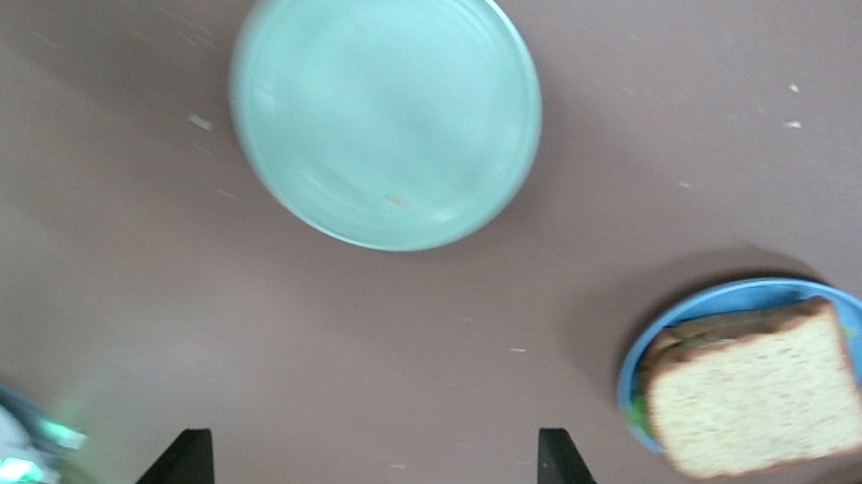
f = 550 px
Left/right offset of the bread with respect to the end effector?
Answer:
Should be 0.277 metres to the right.
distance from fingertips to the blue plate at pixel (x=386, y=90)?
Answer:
Roughly 0.264 metres.
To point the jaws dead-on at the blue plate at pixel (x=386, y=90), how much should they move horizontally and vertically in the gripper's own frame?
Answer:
You'd move 0.007 metres to the left and 0.140 metres up.
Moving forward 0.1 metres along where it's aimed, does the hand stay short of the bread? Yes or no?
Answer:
yes
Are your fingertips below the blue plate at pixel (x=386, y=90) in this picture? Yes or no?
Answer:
Yes.
